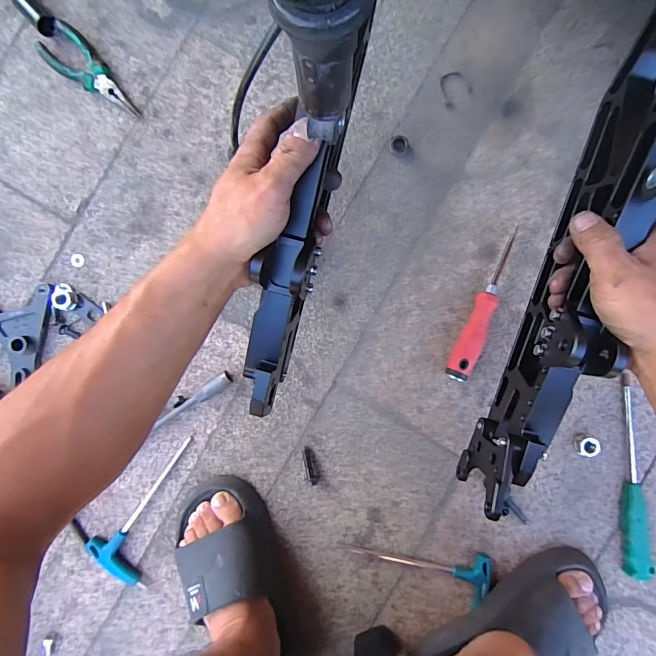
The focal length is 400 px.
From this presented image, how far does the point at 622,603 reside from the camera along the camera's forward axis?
49.1cm

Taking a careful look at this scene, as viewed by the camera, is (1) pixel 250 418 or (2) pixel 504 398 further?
(1) pixel 250 418

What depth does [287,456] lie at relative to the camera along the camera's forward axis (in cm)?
51.7

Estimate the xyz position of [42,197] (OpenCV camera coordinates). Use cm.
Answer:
(-37.5, -17.1, 53.7)

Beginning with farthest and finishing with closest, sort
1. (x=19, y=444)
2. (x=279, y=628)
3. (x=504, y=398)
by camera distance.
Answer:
1. (x=279, y=628)
2. (x=504, y=398)
3. (x=19, y=444)

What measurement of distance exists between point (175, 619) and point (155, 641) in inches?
1.40

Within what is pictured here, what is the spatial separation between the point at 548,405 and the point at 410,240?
277 mm

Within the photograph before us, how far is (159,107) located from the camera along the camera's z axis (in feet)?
1.753

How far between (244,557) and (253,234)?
380 mm

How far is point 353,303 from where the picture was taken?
51.6 centimetres

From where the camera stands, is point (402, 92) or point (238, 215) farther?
point (402, 92)

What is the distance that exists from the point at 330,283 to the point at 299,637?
45.3cm

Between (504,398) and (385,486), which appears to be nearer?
(504,398)

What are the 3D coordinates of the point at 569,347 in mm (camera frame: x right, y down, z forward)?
(170, 14, 275)

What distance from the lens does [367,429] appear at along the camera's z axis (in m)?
0.514

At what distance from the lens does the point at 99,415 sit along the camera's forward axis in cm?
24.4

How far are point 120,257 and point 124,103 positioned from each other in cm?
19.9

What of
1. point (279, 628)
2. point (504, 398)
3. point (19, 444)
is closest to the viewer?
point (19, 444)

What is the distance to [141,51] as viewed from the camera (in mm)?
537

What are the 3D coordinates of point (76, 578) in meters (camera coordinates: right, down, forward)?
(-0.323, 0.324, 0.521)

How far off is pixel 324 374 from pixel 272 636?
30.9 cm

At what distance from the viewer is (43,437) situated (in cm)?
23.2

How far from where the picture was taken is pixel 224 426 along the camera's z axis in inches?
20.54
